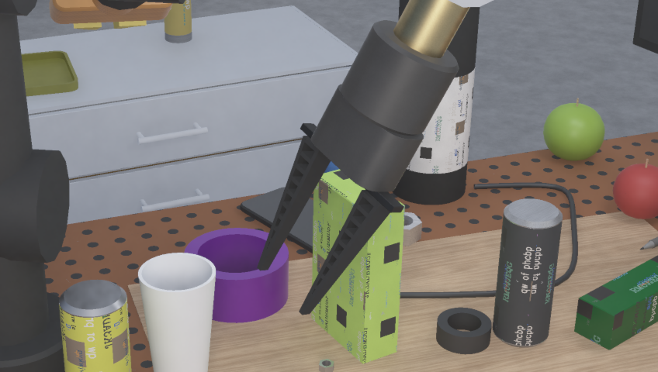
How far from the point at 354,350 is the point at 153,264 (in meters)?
0.204

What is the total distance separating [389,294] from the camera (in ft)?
3.683

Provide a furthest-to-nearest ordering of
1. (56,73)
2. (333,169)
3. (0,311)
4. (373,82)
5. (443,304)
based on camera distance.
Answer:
(56,73) > (333,169) > (443,304) > (0,311) > (373,82)

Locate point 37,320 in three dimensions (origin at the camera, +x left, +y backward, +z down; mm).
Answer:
(258, -1106, 119)

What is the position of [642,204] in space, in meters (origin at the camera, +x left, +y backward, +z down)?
(-0.344, -1.373, 0.021)

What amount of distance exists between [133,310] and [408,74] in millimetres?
457

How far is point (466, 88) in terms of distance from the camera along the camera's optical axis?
137.9 cm

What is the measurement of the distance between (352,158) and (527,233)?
0.253 metres

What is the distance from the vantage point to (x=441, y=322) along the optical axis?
3.844 feet

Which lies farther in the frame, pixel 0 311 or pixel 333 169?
pixel 333 169

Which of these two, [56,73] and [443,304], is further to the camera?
[56,73]

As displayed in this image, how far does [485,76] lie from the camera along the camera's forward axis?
394.9cm

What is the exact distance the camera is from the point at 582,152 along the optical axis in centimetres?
150.9

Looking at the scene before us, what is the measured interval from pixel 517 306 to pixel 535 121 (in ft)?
8.360

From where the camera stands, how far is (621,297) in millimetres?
1180

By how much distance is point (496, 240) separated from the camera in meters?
1.353

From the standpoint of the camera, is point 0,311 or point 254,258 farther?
point 254,258

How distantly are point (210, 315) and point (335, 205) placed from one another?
0.487ft

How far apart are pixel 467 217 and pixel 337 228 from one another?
1.042ft

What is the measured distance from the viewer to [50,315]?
1141 mm

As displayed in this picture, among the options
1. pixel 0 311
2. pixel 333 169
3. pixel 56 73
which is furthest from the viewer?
pixel 56 73

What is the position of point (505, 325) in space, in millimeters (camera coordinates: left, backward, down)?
(-164, -1163, 130)

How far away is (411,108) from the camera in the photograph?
0.900 metres
